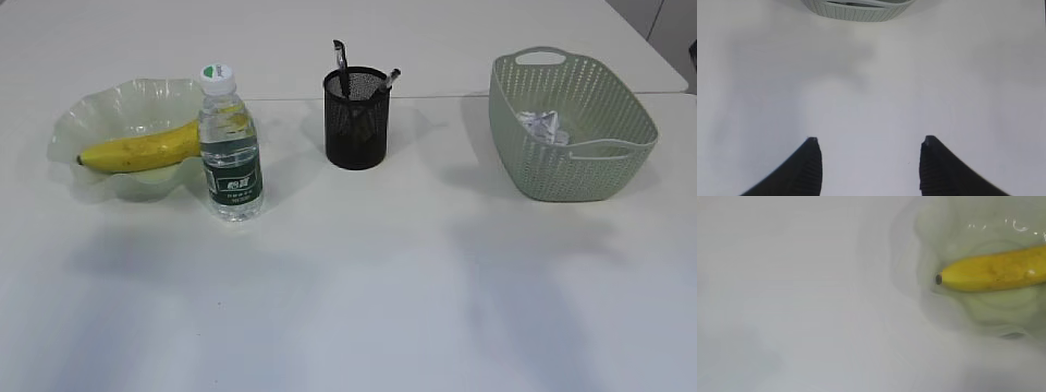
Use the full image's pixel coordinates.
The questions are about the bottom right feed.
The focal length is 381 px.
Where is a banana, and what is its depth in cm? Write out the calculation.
Position in the image: (1018, 265)
Edges: (1015, 251), (1023, 286)
Span in pixels = sqrt((1023 - 1015)^2 + (286 - 251)^2) = 36 px
True span: about 3.9 cm
Distance = focal length * true span / span in pixels = 381 * 3.9 / 36 = 41.3 cm
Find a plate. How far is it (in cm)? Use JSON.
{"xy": [967, 219], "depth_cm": 44.7}
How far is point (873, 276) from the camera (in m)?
0.45
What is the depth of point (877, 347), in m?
0.42
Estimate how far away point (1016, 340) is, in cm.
41.0
